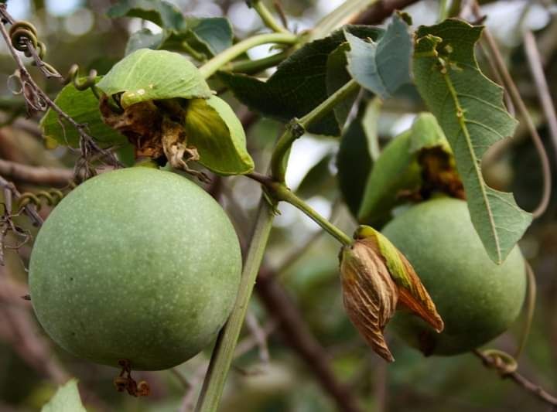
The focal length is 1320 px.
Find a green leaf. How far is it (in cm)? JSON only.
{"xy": [469, 126], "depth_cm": 39.2}
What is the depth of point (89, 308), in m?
0.346
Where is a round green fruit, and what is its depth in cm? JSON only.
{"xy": [135, 269], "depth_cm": 34.4}
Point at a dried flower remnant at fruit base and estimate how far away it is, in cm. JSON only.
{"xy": [381, 287], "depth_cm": 37.1}
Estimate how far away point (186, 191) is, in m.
0.362
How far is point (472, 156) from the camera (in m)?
0.392
